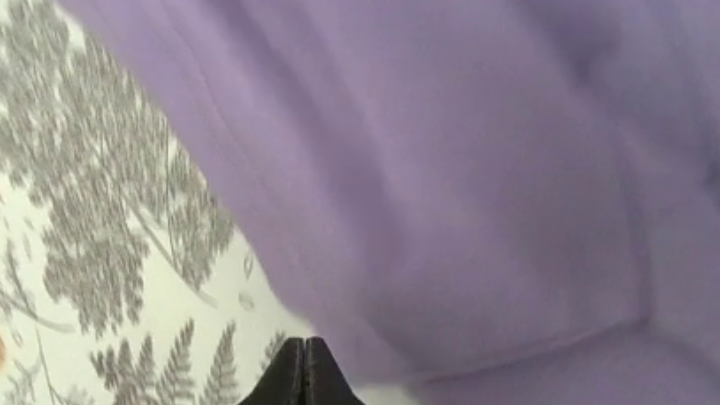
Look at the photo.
How far across, left or right, is the lavender cloth located at (524, 99) from the jaws?
A: right 5 centimetres B: left 5 centimetres
Answer: A
how much further does the gripper need to advance to be level with the lavender cloth located at (524, 99)
A: 6 centimetres B: 2 centimetres C: 3 centimetres
Answer: A
